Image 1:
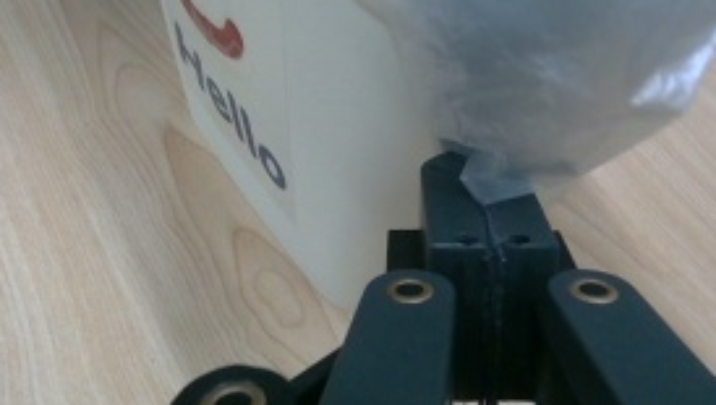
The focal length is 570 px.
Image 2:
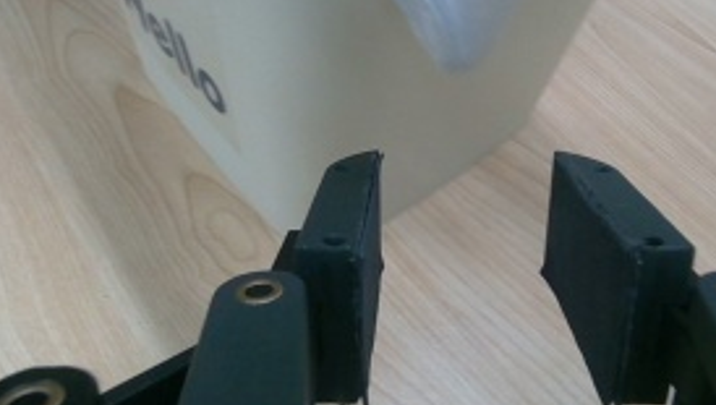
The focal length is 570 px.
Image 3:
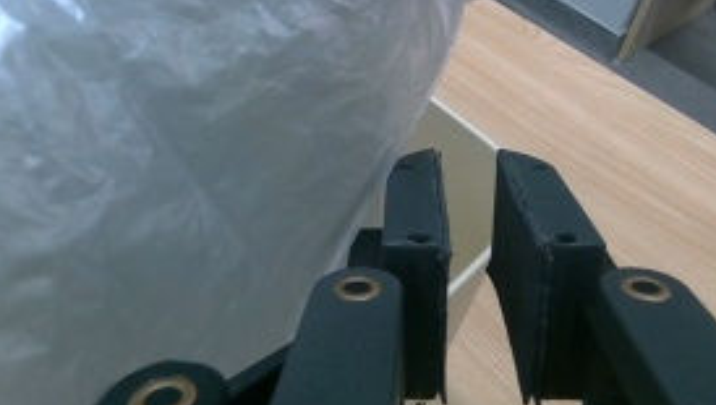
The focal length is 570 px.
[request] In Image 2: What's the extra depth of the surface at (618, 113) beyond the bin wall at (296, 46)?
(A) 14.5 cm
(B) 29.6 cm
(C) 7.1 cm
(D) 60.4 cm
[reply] (A) 14.5 cm
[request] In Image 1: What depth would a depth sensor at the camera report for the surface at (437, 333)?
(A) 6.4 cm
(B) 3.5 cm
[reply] (A) 6.4 cm
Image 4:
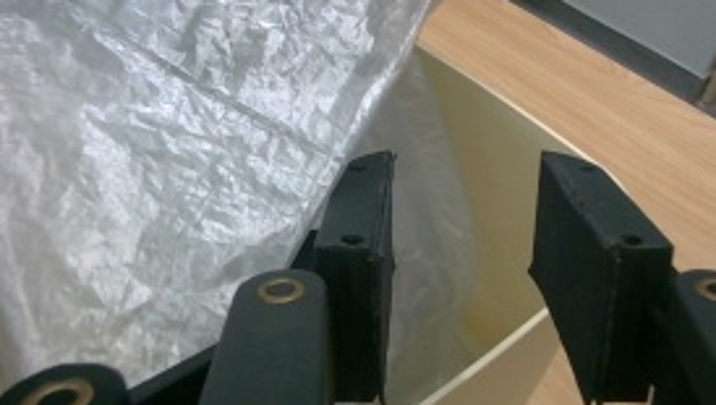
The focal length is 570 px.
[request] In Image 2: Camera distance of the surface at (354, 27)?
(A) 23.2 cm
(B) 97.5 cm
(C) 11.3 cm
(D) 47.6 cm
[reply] (C) 11.3 cm
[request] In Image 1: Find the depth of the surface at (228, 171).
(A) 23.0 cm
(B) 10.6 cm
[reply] (A) 23.0 cm
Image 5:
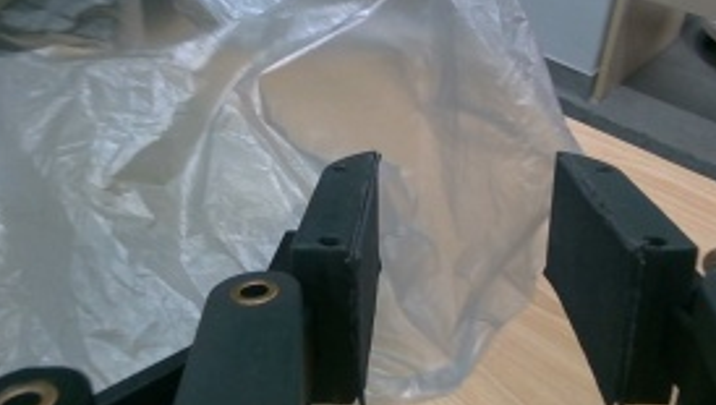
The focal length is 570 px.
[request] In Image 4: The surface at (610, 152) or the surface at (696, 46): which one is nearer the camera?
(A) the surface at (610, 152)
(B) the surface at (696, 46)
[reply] (A) the surface at (610, 152)
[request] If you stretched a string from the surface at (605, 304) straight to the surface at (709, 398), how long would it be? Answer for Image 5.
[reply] 1.8 cm
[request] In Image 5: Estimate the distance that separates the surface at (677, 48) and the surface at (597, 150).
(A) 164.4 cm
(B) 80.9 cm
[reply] (A) 164.4 cm
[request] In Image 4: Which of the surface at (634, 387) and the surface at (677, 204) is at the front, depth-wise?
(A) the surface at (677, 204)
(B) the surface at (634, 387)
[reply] (B) the surface at (634, 387)
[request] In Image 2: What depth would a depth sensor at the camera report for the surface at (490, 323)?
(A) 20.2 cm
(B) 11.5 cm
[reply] (A) 20.2 cm
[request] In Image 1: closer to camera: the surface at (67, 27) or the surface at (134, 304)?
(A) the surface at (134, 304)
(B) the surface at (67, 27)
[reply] (A) the surface at (134, 304)
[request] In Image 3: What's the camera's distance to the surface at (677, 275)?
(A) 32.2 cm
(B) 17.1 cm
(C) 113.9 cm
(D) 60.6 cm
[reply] (A) 32.2 cm
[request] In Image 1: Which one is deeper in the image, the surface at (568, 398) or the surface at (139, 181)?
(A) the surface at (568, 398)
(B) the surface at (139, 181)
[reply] (B) the surface at (139, 181)
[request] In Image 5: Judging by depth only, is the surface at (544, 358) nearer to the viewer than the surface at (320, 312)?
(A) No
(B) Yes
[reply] (A) No
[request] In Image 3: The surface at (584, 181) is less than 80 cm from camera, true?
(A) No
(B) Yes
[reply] (B) Yes
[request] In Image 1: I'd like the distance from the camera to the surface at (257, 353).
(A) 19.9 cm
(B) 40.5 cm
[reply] (A) 19.9 cm
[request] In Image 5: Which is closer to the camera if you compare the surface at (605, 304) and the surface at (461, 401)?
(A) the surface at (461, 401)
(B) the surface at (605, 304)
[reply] (B) the surface at (605, 304)
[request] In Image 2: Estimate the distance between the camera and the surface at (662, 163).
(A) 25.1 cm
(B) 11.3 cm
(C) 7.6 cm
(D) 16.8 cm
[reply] (A) 25.1 cm
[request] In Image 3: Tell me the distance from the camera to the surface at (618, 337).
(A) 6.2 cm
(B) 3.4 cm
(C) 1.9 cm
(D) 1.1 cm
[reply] (A) 6.2 cm
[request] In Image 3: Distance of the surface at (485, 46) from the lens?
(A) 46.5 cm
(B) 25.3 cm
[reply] (A) 46.5 cm
